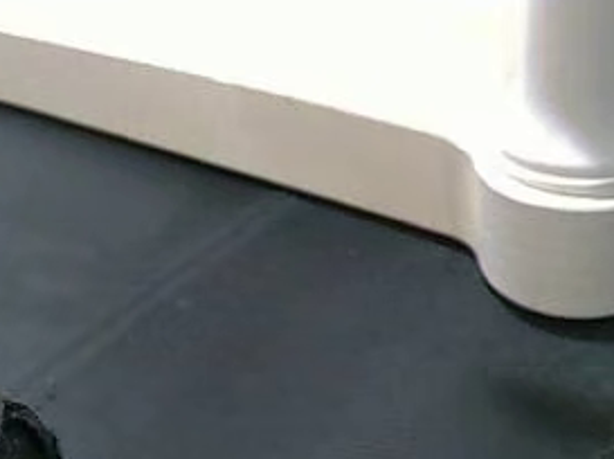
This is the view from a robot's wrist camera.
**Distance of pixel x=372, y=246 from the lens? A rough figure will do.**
~27 centimetres

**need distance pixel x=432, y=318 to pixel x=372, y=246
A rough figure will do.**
~4 centimetres

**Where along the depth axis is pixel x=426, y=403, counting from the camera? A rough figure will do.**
~21 centimetres

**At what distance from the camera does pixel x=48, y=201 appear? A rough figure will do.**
~32 centimetres

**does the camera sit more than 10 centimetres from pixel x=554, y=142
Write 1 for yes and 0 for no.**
1

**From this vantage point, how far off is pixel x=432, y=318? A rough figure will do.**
~23 centimetres

